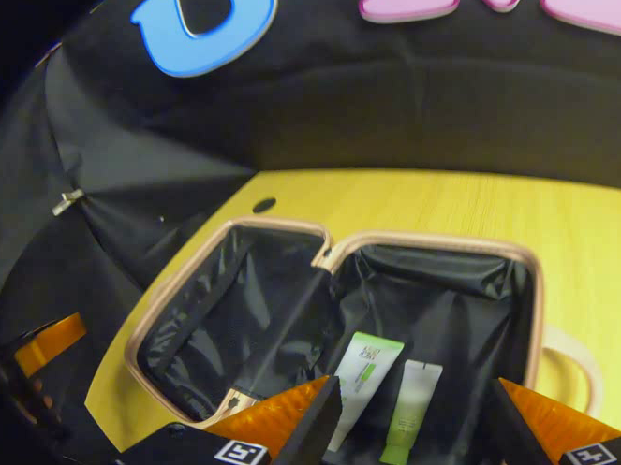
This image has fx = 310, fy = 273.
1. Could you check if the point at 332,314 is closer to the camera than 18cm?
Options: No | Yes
No
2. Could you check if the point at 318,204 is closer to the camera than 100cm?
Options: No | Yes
Yes
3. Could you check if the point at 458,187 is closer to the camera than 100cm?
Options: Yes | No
Yes
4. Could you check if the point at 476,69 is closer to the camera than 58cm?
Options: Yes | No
Yes
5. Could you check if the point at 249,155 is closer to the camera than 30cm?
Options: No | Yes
No
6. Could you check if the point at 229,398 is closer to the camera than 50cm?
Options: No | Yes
Yes
